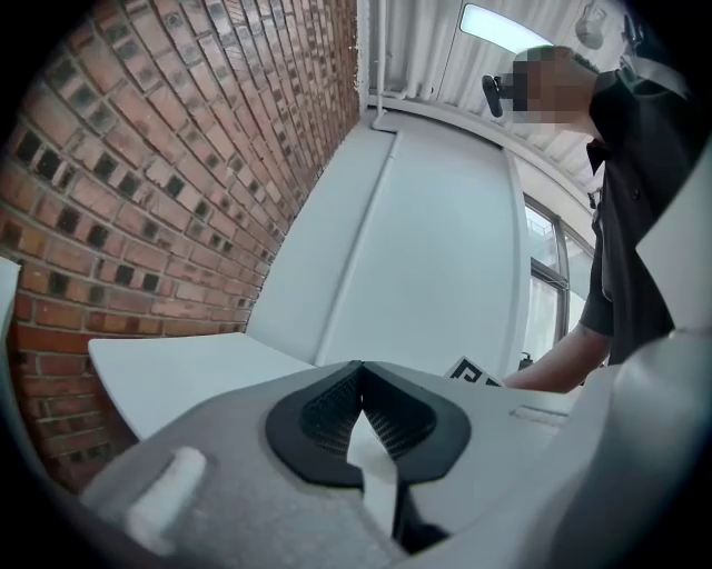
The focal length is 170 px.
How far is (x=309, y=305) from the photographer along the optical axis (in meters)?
0.746

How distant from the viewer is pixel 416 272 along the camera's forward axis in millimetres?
774

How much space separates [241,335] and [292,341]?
8.95 inches

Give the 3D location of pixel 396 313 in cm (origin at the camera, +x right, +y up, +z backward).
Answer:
(17.1, -16.3, -73.0)

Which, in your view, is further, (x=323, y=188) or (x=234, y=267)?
(x=323, y=188)

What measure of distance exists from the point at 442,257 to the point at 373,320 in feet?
1.527

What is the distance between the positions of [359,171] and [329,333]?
945 mm

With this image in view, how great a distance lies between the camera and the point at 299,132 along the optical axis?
1.988 ft

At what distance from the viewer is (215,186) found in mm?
372

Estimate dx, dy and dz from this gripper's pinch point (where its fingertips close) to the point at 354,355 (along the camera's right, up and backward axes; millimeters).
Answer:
(-25, -284, -579)

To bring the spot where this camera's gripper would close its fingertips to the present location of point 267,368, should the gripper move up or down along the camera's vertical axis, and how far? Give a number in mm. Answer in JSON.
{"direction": "down", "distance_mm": 245}

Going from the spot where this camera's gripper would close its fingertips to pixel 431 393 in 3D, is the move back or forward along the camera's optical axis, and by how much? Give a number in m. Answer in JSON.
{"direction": "back", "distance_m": 0.046}

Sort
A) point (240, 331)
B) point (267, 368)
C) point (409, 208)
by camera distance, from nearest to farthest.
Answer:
point (267, 368) → point (240, 331) → point (409, 208)

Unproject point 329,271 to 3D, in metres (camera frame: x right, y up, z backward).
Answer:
(-0.134, 0.027, -0.784)

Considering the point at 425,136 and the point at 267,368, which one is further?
the point at 425,136

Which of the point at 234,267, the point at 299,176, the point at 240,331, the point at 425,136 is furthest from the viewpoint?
the point at 425,136

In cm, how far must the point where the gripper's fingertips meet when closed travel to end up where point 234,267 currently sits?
67.3

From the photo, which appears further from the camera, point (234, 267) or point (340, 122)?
point (340, 122)

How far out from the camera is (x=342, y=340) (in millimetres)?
706

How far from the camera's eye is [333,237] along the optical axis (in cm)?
83.1

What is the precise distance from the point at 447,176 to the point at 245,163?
3.681 feet

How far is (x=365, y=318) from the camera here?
728mm

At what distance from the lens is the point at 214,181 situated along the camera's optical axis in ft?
1.187

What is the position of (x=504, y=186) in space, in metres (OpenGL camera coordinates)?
(1.089, 0.682, -0.924)

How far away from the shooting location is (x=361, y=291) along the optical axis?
75.8cm

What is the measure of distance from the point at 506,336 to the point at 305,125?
144.9cm

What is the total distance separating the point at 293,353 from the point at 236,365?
31.3 cm
